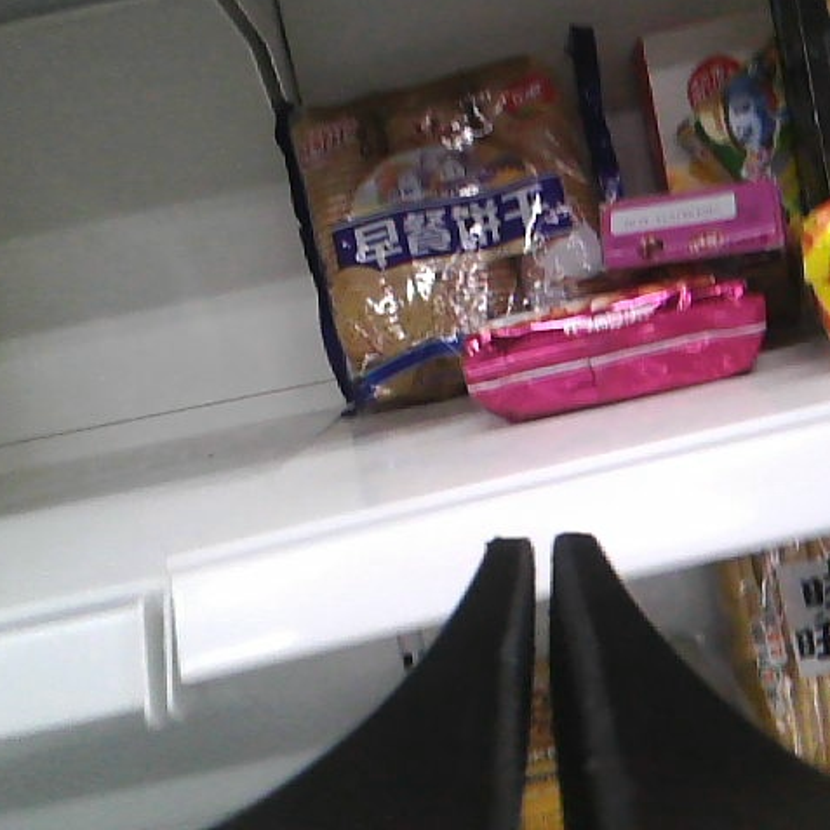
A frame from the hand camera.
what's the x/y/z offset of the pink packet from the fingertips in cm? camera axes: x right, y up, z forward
[4.3, 4.8, 22.5]
